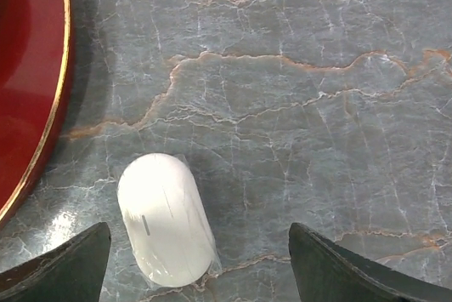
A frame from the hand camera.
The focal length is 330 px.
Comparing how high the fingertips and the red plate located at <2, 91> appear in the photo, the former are lower.
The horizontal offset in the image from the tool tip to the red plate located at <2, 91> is 11.0 centimeters to the left.
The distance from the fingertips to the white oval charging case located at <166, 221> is 2.0 centimeters.
